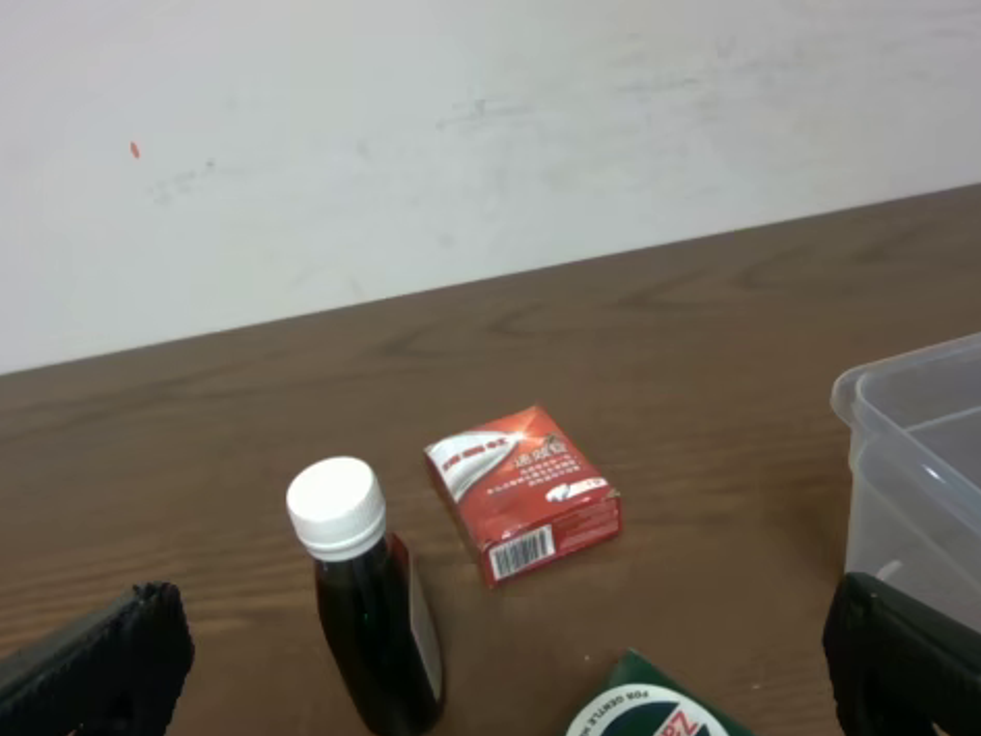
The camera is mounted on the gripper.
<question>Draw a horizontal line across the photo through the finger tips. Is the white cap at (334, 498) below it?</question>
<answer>no</answer>
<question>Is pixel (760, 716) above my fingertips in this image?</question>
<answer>no</answer>
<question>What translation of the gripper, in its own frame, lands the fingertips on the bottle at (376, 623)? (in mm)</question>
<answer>39 millimetres left; 106 millimetres down; 99 millimetres forward</answer>
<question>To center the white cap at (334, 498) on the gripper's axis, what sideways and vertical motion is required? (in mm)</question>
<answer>50 millimetres left; 61 millimetres down</answer>
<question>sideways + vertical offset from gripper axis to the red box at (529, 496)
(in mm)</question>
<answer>19 millimetres right; 119 millimetres down</answer>
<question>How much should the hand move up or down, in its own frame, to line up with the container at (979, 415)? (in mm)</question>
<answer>65 millimetres down</answer>
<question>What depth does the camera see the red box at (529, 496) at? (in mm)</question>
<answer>317 millimetres</answer>
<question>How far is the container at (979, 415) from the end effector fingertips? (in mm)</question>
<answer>273 millimetres</answer>
